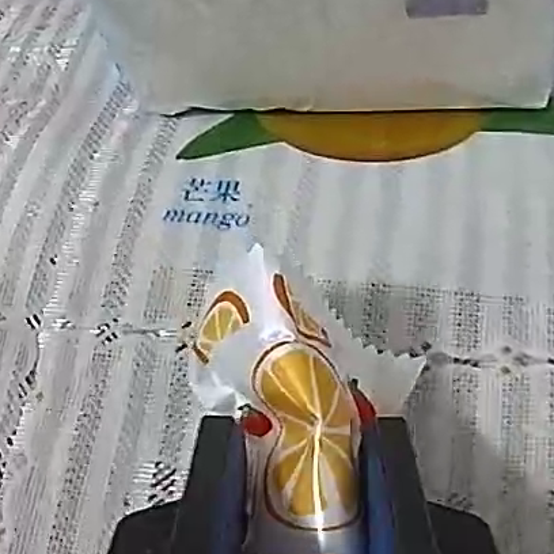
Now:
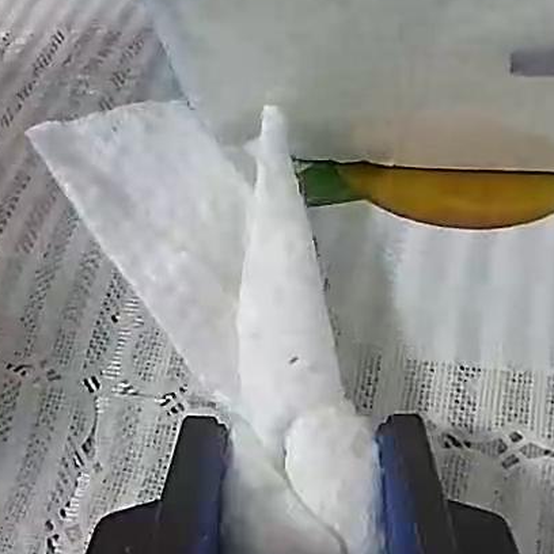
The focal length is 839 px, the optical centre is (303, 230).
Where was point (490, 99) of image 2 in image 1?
[392, 43]
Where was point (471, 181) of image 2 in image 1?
[380, 120]
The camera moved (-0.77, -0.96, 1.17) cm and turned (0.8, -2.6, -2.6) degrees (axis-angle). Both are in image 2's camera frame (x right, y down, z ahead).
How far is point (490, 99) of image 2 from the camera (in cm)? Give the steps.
Match in image 1: (392, 43)
Lens distortion: too large to triangulate
Depth ≈ 14.3 cm
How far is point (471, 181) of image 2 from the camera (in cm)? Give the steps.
Match in image 1: (380, 120)
Lens distortion: small
Without the rotation = (380, 120) rotated by (-0.8, 2.6, 2.6) degrees = (423, 136)
Parallax in x = 423 − 471 = -48 px
Pixels from centre = 423 − 303 = 120 px
Depth = (focal length × move right − pixels from centre × move ahead) / parallax = (839 × (-0.77) − 120 × 1.17) / (-48) = (-646.03 − 140.4) / (-48) = -786.43 / (-48) = 16.4 cm
